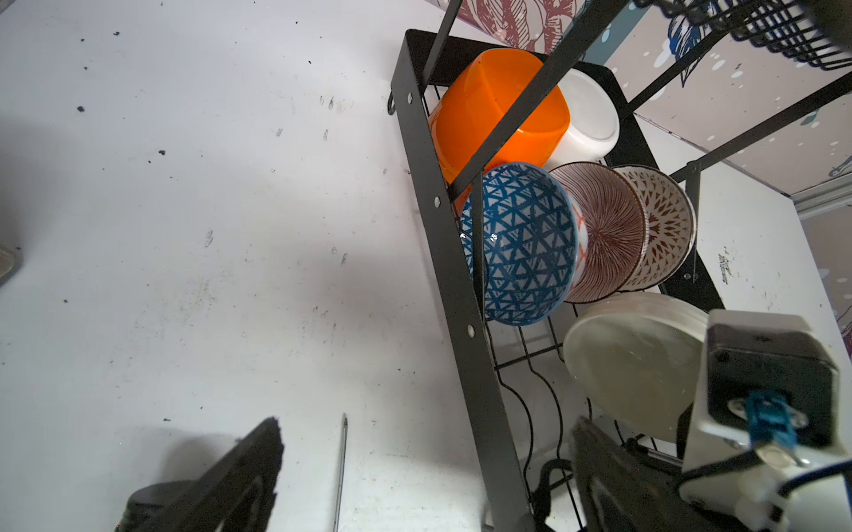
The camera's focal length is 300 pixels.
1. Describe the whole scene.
A dark metal rack stands on a white, speckled surface and holds several patterned bowls, an orange container and some white dishware. Dark gripper fingers reach in from the bottom edge, and a white and black device with cables is at the lower right. A patterned wall covering is visible at the top right.
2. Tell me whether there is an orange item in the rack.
Yes, there is.
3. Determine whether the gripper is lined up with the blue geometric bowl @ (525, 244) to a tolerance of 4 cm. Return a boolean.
false
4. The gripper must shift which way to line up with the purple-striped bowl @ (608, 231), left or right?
right
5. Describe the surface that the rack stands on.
It is a flat white surface with small dark specks and smudges.
